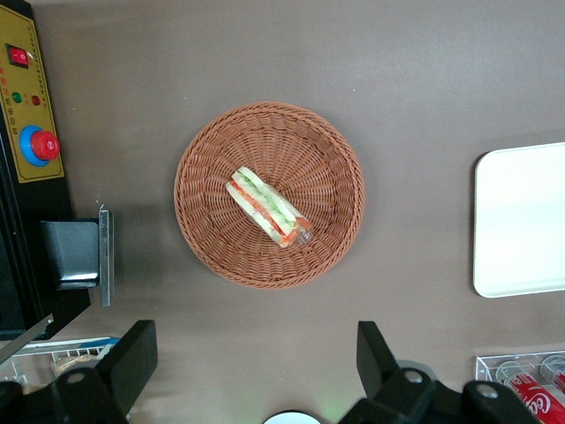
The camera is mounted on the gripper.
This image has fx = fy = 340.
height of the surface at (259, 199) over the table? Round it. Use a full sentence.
Measured up from the table, the surface at (259, 199) is at 3 in.
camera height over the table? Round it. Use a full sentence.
The lens's height over the table is 22 in.
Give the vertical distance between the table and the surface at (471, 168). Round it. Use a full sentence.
Relative to the table, the height of the surface at (471, 168) is 0 in.
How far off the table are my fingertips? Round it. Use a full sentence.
To bring its tips level with the table, the hand must descend 17 in.
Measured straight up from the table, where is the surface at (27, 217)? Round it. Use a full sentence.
Measured up from the table, the surface at (27, 217) is at 4 in.
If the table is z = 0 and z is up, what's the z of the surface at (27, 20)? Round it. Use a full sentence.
The surface at (27, 20) is 1 in above the table.
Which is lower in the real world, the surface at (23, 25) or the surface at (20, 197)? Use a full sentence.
Of the surface at (23, 25) and the surface at (20, 197), the surface at (23, 25) is lower.
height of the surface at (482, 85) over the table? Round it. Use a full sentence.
The surface at (482, 85) is 0 in above the table.
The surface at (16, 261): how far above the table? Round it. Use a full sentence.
The surface at (16, 261) is 6 in above the table.
